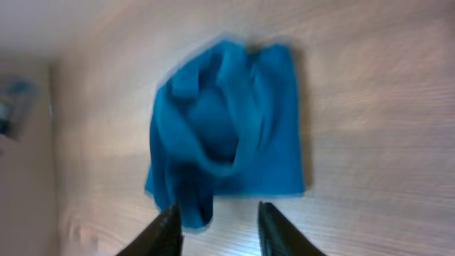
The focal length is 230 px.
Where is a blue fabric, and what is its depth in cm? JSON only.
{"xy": [225, 145], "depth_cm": 32.4}
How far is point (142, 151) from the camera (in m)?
0.52
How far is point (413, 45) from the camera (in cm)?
23.2
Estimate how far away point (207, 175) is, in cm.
32.1
